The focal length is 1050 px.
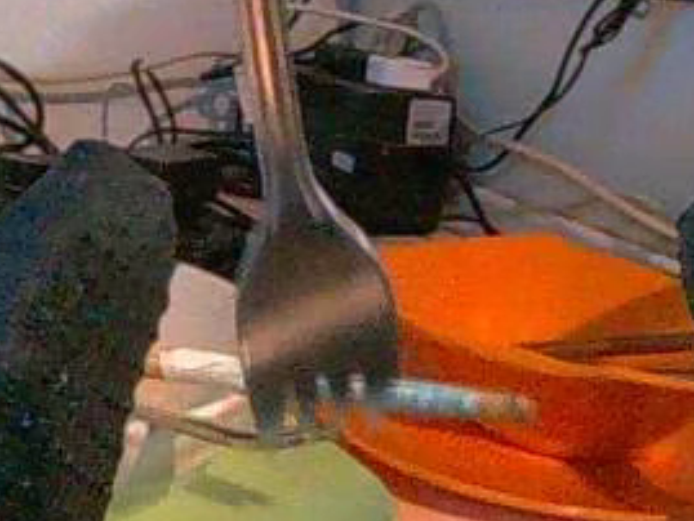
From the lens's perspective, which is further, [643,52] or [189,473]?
[643,52]

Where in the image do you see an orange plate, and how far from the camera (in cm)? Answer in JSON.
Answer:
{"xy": [584, 377], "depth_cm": 37.1}

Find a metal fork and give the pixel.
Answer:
(300, 292)

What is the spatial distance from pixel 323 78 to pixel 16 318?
0.679m

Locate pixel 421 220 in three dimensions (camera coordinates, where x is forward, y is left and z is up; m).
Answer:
(0.740, -0.053, 0.030)

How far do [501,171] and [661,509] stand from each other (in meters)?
0.377

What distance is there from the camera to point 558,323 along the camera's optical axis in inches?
20.45

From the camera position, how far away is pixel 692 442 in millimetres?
420

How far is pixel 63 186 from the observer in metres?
0.094

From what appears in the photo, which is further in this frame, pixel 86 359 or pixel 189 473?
pixel 189 473

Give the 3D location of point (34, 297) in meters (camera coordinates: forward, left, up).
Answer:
(0.076, 0.022, -0.002)

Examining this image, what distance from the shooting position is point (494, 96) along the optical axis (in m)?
0.760

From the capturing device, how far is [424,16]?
0.827 meters

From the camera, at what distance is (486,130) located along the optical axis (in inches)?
29.96

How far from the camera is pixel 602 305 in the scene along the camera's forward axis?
0.519m

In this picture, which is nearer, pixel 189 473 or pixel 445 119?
pixel 189 473

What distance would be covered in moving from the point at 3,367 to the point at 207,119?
80.5 cm

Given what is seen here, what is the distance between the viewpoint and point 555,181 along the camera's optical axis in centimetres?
69.2
